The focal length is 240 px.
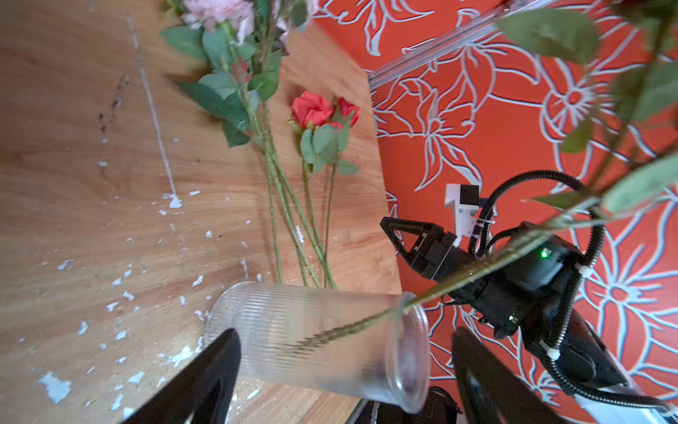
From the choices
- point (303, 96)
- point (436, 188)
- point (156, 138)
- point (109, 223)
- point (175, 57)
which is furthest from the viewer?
point (436, 188)

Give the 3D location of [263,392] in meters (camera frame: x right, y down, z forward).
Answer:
(-0.095, 0.208, 0.279)

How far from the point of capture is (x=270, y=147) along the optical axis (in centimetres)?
33.7

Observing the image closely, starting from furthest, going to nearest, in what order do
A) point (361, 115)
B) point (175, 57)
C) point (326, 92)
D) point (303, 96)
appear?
point (361, 115)
point (326, 92)
point (303, 96)
point (175, 57)

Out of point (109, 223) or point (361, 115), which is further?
point (361, 115)

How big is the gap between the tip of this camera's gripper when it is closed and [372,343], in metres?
0.082

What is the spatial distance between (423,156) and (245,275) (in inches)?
23.39

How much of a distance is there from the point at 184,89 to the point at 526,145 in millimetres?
694

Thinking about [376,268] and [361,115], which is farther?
[361,115]

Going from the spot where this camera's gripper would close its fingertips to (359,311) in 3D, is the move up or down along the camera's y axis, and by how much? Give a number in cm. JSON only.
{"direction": "down", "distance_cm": 2.6}

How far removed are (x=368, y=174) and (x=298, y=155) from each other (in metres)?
0.262

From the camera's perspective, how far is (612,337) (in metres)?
0.504

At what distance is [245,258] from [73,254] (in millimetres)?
140

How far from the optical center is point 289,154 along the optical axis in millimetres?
381

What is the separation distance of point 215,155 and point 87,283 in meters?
0.154

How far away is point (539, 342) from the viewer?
26.5 cm

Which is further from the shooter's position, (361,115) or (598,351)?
(361,115)

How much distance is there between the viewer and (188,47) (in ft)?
0.860

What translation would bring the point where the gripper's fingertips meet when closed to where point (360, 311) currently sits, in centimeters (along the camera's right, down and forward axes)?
(1.3, 2.5, 8.7)

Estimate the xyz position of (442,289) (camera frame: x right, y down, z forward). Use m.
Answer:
(0.072, 0.058, 0.173)

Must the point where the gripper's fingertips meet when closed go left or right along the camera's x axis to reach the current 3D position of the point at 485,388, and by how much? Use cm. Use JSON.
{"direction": "right", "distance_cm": 4.4}

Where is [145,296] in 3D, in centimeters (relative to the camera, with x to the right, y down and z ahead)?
(-17.1, 7.4, 20.3)

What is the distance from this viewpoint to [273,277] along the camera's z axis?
0.318 m

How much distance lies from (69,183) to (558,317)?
1.533 ft

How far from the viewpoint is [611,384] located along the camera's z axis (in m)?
0.246

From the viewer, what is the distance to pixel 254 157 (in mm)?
322

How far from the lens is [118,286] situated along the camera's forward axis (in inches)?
7.47
